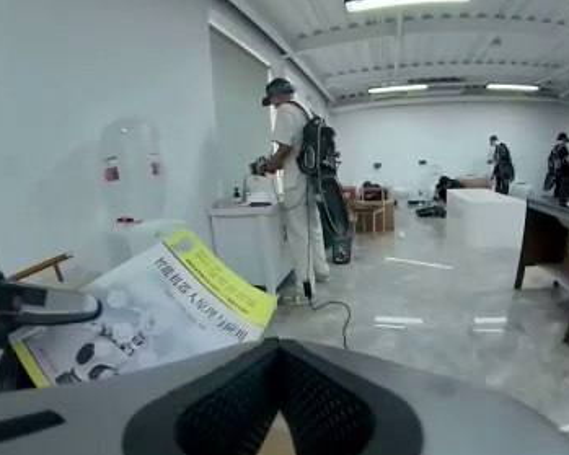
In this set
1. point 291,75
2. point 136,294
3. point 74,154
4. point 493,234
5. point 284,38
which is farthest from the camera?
point 291,75

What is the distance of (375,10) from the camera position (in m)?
2.321

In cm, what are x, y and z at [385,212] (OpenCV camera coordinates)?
(154.5, -22.0, 361.0)

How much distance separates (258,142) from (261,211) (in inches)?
62.42

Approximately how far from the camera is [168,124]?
4.823 feet

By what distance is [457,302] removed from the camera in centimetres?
161.4

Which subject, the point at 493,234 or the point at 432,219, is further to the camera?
the point at 432,219

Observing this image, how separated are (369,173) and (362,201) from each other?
1550 mm

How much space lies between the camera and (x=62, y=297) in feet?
0.639

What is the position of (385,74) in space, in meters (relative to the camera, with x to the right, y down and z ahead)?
(1.976, -2.968, 4.124)

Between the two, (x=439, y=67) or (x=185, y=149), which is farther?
(x=439, y=67)

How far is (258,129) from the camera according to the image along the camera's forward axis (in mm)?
2943

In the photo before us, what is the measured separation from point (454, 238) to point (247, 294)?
11.846ft

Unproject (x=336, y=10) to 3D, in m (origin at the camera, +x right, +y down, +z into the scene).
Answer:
(0.644, -2.636, 2.370)

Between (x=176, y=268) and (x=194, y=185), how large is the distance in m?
1.532

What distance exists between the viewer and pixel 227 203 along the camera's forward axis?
192.4cm

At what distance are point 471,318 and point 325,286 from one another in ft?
3.917

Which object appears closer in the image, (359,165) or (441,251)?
(441,251)

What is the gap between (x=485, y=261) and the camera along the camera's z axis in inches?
86.43

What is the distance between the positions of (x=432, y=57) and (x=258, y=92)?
3.271m

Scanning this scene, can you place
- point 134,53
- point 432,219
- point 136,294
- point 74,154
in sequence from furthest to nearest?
point 432,219 → point 134,53 → point 74,154 → point 136,294

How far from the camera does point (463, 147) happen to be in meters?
4.358

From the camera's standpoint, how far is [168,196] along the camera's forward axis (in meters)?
1.498
